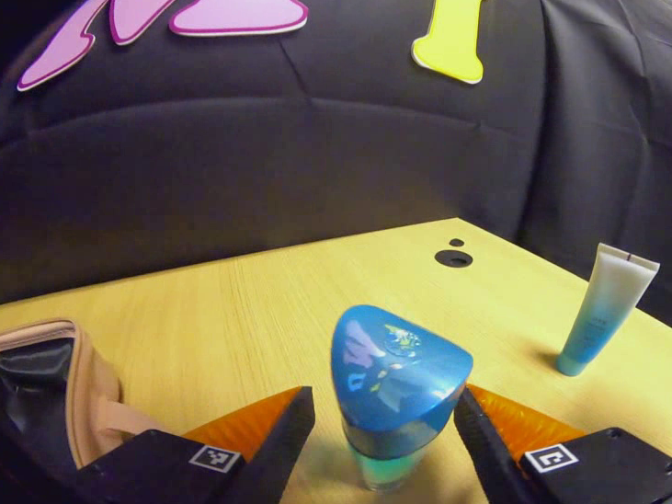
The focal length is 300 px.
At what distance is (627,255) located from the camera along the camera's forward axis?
0.12 meters

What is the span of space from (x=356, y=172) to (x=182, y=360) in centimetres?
32.3

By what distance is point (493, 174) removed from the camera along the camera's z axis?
1.531 ft

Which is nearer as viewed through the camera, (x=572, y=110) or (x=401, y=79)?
(x=401, y=79)

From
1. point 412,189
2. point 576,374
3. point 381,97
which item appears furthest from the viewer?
point 412,189

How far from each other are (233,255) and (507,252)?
39.8 cm

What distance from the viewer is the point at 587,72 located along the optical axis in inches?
13.27

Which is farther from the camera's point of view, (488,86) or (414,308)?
(488,86)

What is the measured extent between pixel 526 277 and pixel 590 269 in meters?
0.35

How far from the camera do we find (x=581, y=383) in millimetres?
159

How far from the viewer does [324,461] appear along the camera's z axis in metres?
0.14

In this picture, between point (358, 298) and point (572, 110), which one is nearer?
point (358, 298)

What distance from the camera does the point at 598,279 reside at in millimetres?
139

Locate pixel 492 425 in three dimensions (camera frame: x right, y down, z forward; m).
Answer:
(0.056, 0.076, 0.082)

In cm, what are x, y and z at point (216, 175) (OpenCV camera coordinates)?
(-14.2, -10.0, 31.3)

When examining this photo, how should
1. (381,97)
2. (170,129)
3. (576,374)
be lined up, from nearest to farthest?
(576,374), (170,129), (381,97)

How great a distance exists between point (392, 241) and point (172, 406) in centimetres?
36.7

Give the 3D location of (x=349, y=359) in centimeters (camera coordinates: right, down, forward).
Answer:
(0.3, 3.1, 7.1)

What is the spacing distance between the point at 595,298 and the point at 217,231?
15.72 inches

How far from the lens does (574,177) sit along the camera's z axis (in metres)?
0.45

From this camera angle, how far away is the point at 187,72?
223 millimetres

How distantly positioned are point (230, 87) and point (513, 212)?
1.893 ft

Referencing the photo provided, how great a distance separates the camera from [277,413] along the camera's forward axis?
10.8 cm
